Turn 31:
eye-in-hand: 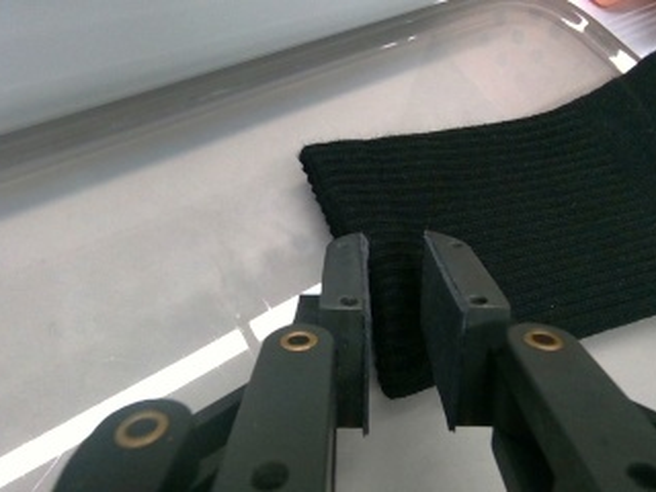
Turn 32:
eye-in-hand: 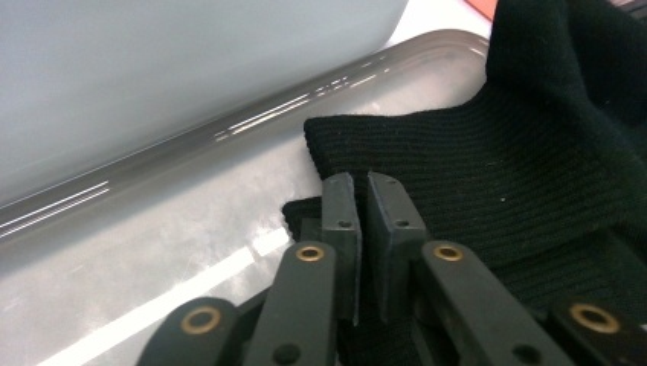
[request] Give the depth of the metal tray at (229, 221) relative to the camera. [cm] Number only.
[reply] 12.1
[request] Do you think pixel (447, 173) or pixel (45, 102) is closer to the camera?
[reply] pixel (45, 102)
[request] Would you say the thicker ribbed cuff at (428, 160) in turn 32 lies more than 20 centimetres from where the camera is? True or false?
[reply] False
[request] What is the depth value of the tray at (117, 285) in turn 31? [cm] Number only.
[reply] 11.2
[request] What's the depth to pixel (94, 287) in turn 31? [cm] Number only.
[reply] 11.1
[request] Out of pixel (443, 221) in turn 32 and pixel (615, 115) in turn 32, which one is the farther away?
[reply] pixel (615, 115) in turn 32
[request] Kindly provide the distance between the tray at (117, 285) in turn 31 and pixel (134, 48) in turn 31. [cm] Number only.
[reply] 6.4
